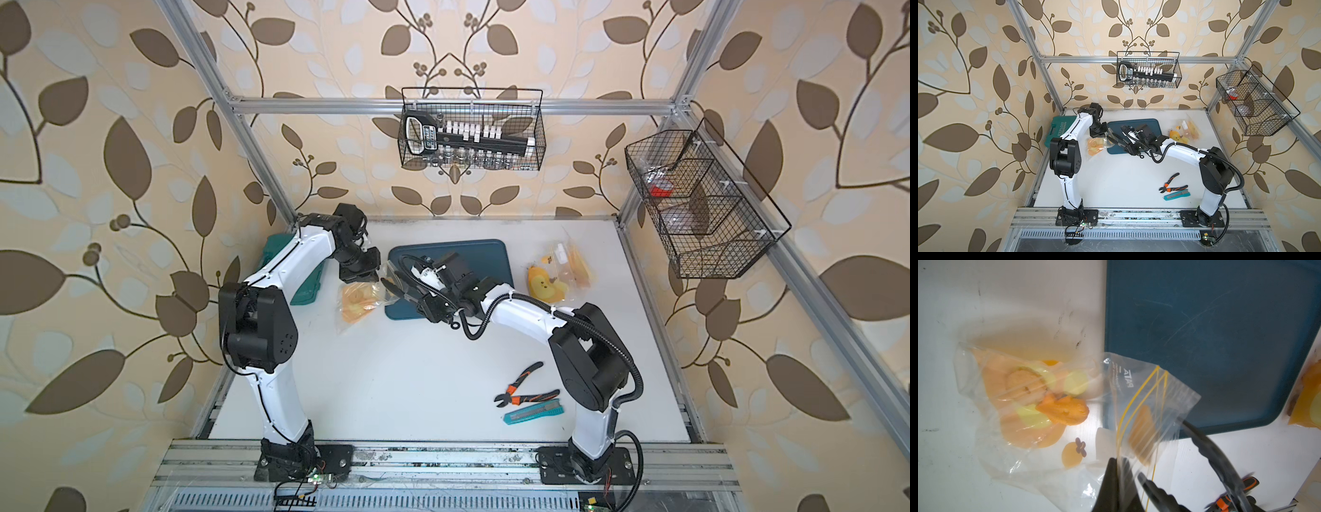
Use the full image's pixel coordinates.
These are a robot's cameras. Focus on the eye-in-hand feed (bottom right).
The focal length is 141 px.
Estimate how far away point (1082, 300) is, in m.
0.151
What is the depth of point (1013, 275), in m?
0.131
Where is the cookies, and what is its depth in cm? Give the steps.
Location: (1061, 410)
Endpoints: (1060, 423), (1064, 396)
Apparent size = √((1064 - 1060)² + (423 - 396)²) = 27 px
Physical size ≈ 3.0 cm
Depth = focal length × physical size / apparent size = 141 × 3.0 / 27 = 15.7 cm
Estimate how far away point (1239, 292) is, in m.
0.192
